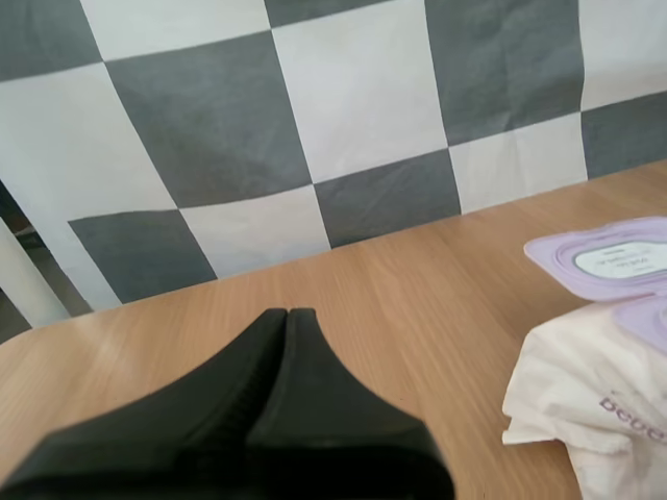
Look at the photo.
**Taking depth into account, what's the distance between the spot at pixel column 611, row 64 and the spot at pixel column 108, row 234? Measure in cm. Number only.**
58.4

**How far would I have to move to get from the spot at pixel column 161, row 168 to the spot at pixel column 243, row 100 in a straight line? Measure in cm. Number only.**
11.3

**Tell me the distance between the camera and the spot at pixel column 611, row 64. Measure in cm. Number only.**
42.8

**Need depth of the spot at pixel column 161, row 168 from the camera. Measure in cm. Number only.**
42.3

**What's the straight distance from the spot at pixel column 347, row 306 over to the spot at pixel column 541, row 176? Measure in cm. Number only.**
28.0

